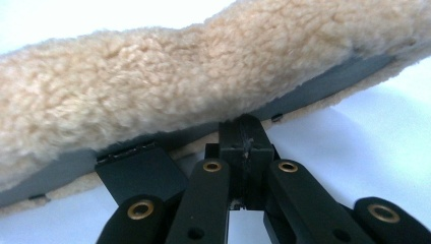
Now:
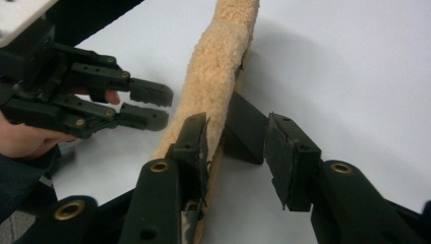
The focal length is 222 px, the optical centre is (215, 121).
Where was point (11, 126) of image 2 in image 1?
out of view
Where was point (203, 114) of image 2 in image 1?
moved
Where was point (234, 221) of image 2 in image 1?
out of view
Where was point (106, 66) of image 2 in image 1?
moved
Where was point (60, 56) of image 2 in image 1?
moved
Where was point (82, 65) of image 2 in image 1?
moved
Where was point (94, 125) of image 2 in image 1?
moved
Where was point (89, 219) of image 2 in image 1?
on the gripper
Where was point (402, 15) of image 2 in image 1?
out of view
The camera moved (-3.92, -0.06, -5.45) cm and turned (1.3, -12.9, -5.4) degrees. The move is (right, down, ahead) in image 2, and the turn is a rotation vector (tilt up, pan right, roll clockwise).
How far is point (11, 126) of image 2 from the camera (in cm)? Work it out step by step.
Match in image 1: out of view, so can't triangulate
Depth by eye ≈ 18.0 cm
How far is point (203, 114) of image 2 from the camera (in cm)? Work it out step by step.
Match in image 1: it moved, so can't triangulate
Depth by eye ≈ 10.0 cm
